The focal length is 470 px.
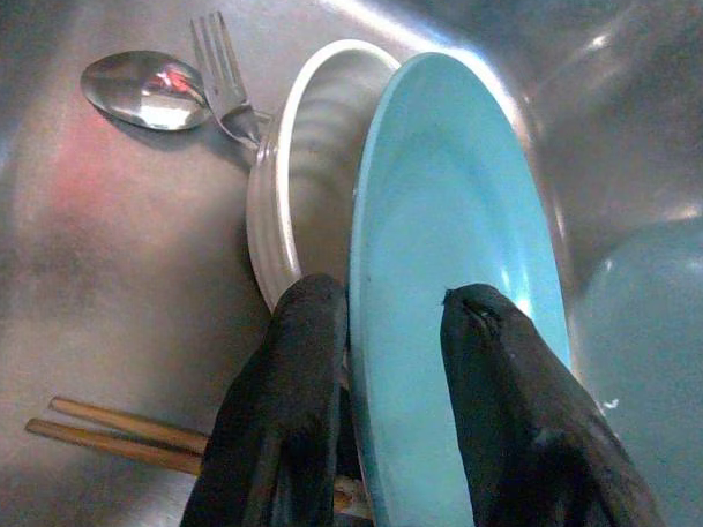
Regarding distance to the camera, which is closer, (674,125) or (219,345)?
(219,345)

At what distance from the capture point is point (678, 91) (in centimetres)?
27.2

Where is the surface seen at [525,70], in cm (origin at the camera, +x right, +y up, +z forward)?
(12.3, 13.6, 32.5)

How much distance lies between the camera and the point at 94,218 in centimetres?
16.0

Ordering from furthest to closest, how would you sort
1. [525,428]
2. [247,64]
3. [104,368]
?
[247,64], [104,368], [525,428]

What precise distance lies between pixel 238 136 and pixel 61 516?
0.145 m

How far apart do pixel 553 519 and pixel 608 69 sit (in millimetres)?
319

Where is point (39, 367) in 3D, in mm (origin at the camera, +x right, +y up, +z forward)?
(-92, -31, 137)

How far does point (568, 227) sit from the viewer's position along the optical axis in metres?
0.316

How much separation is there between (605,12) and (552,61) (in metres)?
0.041

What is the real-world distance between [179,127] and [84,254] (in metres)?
0.062

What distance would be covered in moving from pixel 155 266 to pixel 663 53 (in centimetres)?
30.7

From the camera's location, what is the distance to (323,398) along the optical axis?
2.58 inches

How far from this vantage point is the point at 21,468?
124 mm

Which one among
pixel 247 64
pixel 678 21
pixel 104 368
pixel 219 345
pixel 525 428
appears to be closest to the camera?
pixel 525 428

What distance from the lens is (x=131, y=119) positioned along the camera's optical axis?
17.5 cm

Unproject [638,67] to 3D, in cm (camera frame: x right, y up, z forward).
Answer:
(17.9, 12.2, 28.6)

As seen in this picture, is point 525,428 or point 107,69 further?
point 107,69

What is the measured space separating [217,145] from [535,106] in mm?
245

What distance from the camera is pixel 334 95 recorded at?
7.45 inches

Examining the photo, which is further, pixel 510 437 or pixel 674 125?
pixel 674 125

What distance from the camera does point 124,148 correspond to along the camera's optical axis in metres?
0.173

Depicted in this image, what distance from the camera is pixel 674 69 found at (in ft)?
0.894
